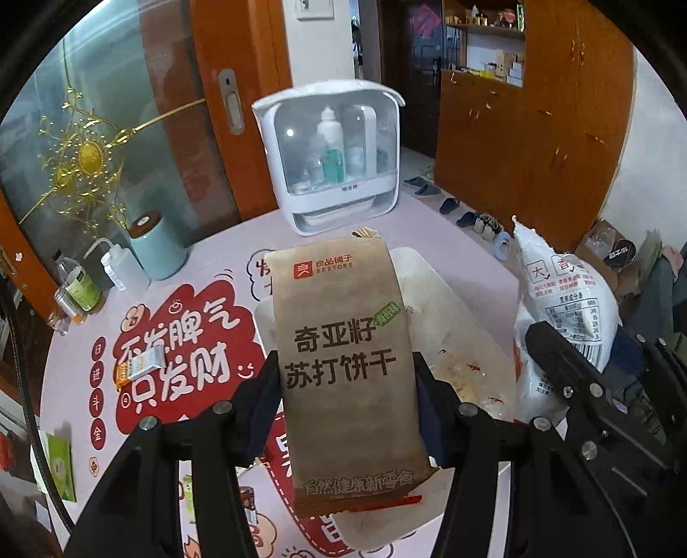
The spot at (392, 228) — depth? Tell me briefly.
0.557 meters from the camera.
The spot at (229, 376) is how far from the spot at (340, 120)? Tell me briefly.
0.492 meters
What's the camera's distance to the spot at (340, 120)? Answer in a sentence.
The camera is 0.432 meters from the spot at (340, 120).
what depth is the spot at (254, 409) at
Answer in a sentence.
It's about 0.078 meters away.
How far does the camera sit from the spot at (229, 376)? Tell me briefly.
0.358 meters from the camera.
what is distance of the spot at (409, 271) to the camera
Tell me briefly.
Somewhere near 0.401 meters.
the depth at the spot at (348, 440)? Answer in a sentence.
It's roughly 0.092 meters from the lens.
